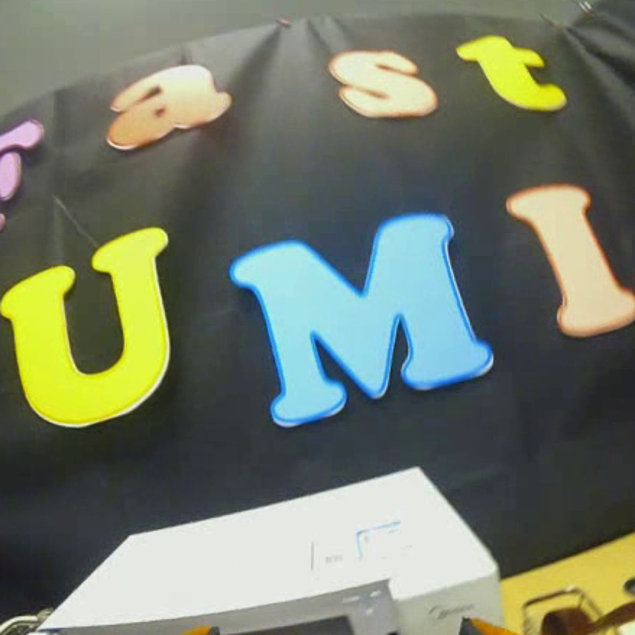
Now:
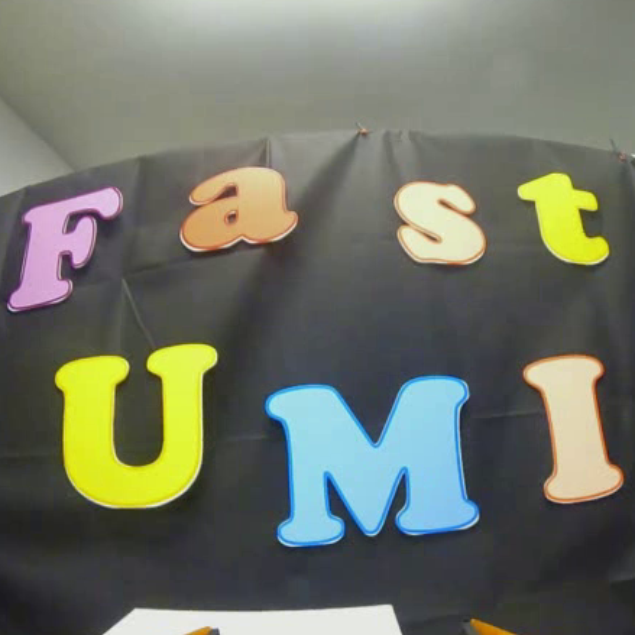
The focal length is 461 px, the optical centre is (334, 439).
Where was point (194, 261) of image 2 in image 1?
[127, 158]
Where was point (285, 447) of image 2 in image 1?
[261, 315]
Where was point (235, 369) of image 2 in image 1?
[189, 251]
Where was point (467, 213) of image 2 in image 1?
[410, 73]
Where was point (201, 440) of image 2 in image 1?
[165, 326]
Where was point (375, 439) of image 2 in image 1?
[360, 288]
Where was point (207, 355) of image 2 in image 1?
[156, 237]
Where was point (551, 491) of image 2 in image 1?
[566, 322]
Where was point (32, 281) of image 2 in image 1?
out of view
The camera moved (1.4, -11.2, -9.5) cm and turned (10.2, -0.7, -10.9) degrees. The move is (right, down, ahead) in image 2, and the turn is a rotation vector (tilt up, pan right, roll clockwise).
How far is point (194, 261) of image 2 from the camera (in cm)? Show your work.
Match in image 1: (127, 158)
Lens distortion: too large to triangulate
Depth: about 76.5 cm
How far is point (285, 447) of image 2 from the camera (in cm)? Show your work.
Match in image 1: (261, 315)
Lens distortion: too large to triangulate
Depth: about 76.6 cm
